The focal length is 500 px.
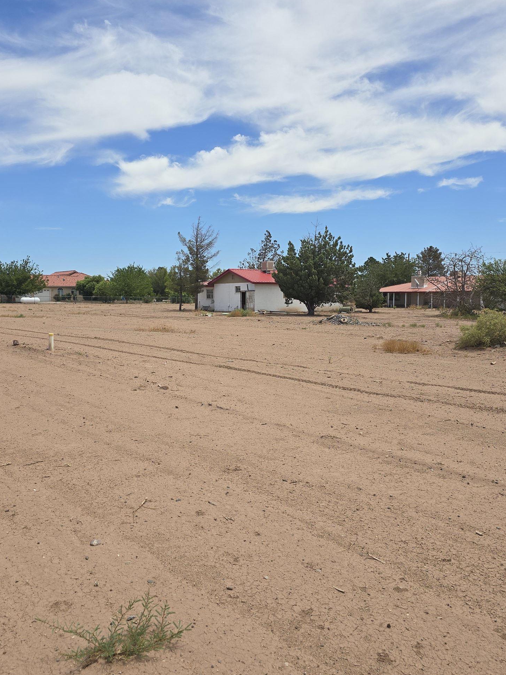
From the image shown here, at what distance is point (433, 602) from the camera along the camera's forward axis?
324 cm

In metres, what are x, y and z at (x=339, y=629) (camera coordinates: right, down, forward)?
(0.51, 1.72, 3.02)

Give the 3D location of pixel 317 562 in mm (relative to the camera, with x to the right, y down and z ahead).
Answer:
(467, 1616, 3662)

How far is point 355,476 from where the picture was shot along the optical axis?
5.21 metres

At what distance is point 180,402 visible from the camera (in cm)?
837

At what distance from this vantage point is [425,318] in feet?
117

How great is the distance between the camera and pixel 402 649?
2.86 m

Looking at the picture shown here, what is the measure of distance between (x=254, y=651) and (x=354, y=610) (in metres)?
0.70

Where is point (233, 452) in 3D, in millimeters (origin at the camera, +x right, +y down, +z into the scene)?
(-222, 1345, 5920)

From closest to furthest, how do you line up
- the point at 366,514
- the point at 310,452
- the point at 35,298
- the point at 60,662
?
the point at 60,662, the point at 366,514, the point at 310,452, the point at 35,298

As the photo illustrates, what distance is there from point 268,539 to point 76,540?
4.91 feet

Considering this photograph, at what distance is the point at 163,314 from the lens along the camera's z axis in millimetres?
41227

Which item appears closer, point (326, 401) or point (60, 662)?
point (60, 662)

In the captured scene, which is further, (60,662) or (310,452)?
(310,452)

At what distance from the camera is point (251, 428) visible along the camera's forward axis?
6.88 meters

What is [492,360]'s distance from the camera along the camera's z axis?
12.9 metres

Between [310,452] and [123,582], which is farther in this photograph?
[310,452]

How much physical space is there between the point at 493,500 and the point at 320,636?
2.50m

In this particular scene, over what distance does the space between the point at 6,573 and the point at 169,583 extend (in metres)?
1.16

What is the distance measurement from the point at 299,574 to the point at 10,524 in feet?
8.03

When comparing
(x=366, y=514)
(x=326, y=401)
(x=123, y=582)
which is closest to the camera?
(x=123, y=582)

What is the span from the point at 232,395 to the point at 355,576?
18.2 feet

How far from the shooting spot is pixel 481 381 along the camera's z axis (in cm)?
1015
